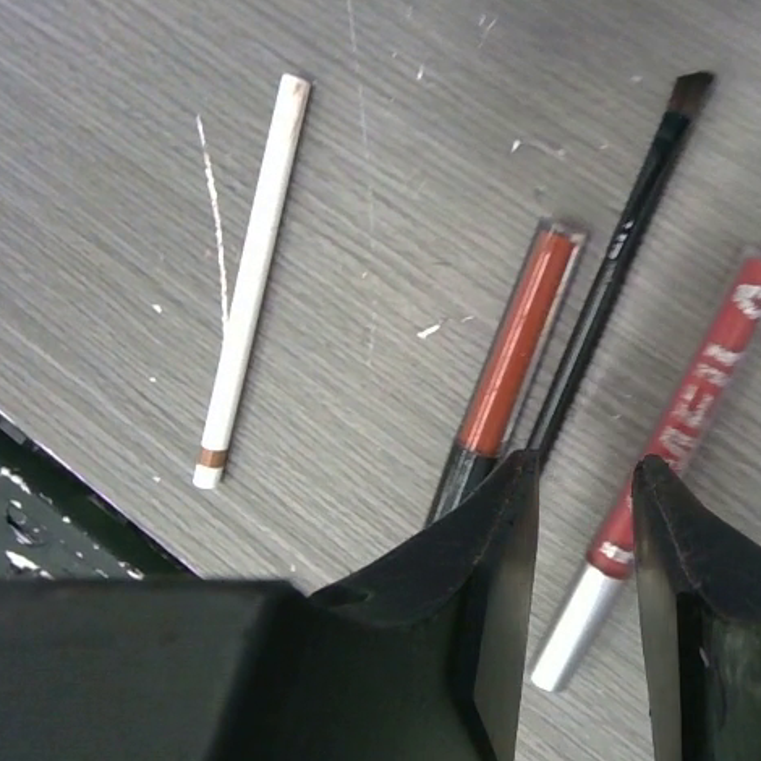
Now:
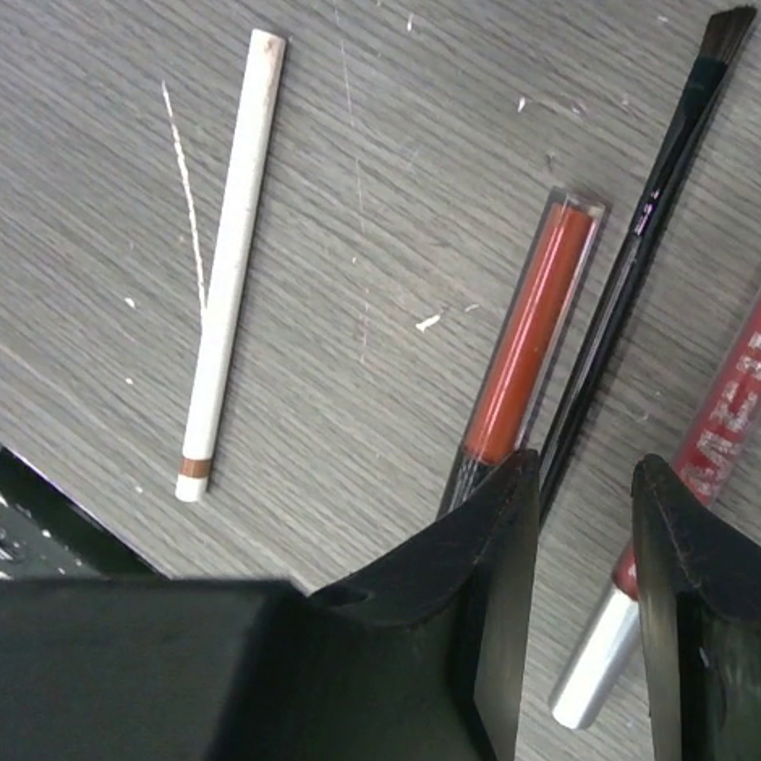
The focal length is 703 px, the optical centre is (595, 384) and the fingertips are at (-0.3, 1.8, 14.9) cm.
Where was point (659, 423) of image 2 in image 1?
[629, 422]
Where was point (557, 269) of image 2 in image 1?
[543, 287]
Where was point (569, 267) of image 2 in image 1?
[553, 286]
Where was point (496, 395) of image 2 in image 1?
[487, 396]
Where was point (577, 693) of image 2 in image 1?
[551, 662]
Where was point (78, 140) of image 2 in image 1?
[117, 163]
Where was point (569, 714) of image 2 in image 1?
[544, 681]
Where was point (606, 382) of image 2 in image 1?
[584, 386]
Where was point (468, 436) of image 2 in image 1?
[462, 432]
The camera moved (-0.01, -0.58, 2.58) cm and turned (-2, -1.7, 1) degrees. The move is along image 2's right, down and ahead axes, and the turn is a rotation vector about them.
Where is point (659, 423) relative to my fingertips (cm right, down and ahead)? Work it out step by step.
Match in image 1: (629, 422)
Lens distortion: small
Corrected for the turn = (629, 422) rotated by (2, 1.7, -1) degrees = (650, 397)
Disparity in y = 397 − 423 = -26 px
Pixels from centre = 397 − 384 = 13 px
Depth = (focal length × move down − pixels from centre × move ahead) / disparity = (703 × (-0.58) − 13 × 2.58) / (-26) = (-407.74 − 33.54) / (-26) = -441.28 / (-26) = 17.0 cm
Right of the camera = (x − centre x) × depth / focal length = (659 − 595) × 17.0 / 703 = 1.5 cm
Down from the camera = (y − centre y) × depth / focal length = (423 − 384) × 17.0 / 703 = 0.9 cm
From the fingertips = (right, down, depth) − fingertips = (1.5, 0.9, 17.0) − (-0.3, 1.8, 14.9) = (1.8, -0.9, 2.1) cm
Is that point where the fingertips would close? no
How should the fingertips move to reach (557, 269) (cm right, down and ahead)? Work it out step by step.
Match in image 1: (543, 287)
Lens distortion: small
Corrected for the turn = (543, 287) rotated by (2, 1.7, -1) degrees = (562, 263)
Disparity in y = 263 − 269 = -6 px, too small to triangulate
Estimated depth ≈ 16.0 cm
Right of the camera = (x − centre x) × depth / focal length = (557 − 595) × 16.0 / 703 = -0.9 cm
Down from the camera = (y − centre y) × depth / focal length = (269 − 384) × 16.0 / 703 = -2.6 cm
From the fingertips = (right, down, depth) − fingertips = (-0.9, -2.6, 16.0) − (-0.3, 1.8, 14.9) = (-0.6, -4.4, 1.1) cm
Is that point where the fingertips would close? no
